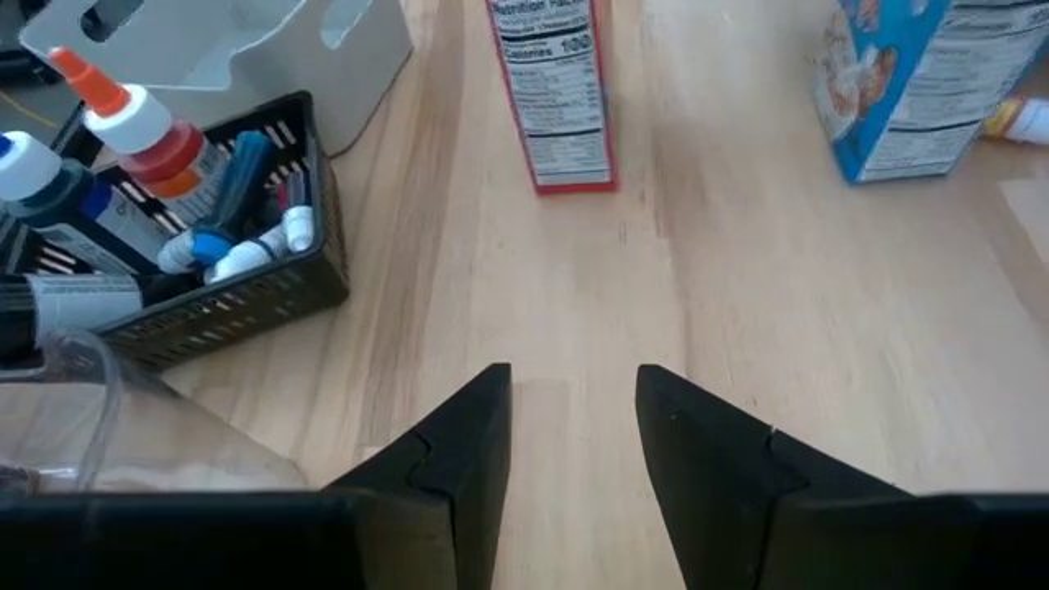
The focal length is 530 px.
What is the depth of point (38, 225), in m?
0.228
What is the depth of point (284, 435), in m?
0.234
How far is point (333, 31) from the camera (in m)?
0.286
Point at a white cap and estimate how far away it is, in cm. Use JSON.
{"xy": [136, 128], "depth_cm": 21.5}
